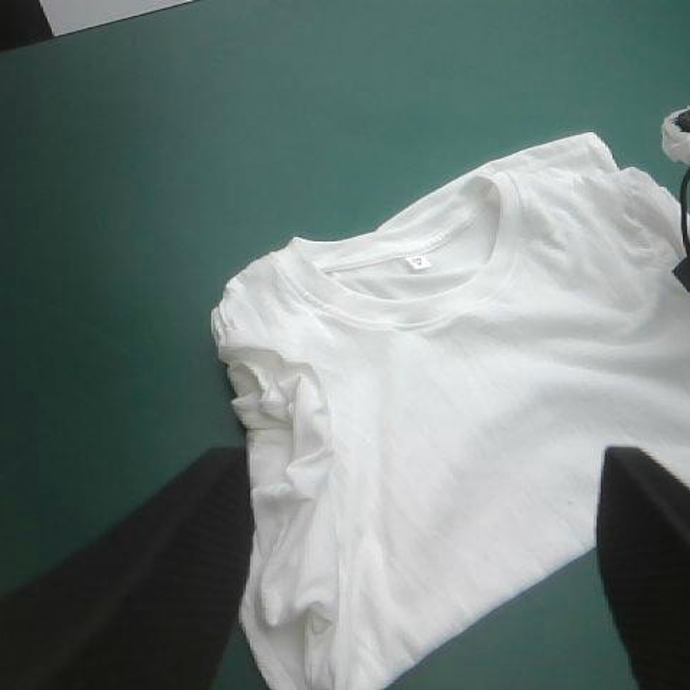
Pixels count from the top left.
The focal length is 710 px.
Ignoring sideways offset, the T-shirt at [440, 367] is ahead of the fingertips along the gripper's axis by 345 mm.
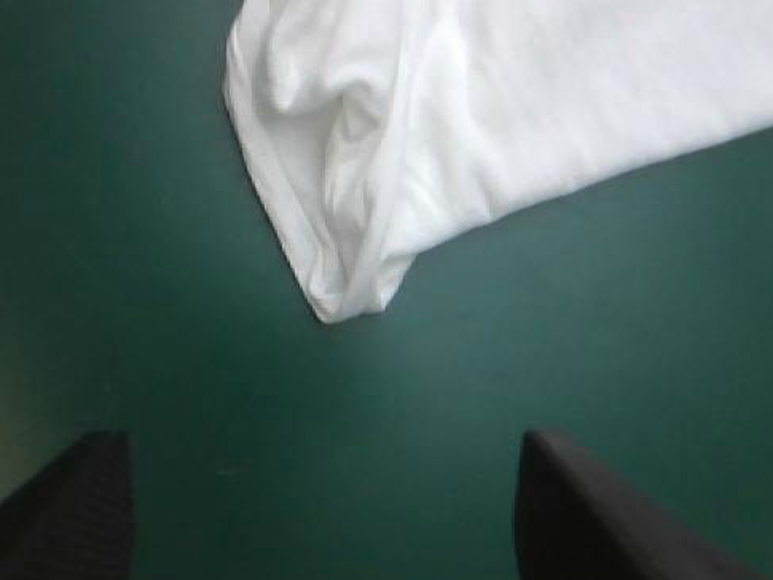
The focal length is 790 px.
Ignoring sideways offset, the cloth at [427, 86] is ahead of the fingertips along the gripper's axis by 179 mm.
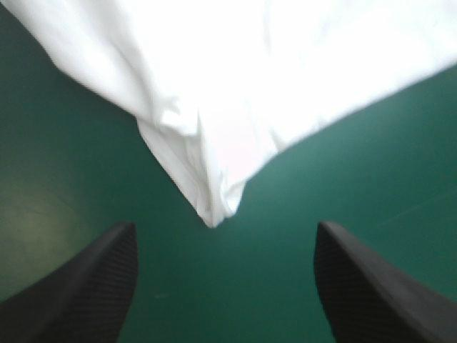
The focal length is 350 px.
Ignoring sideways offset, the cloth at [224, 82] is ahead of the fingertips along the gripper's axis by 125 mm.
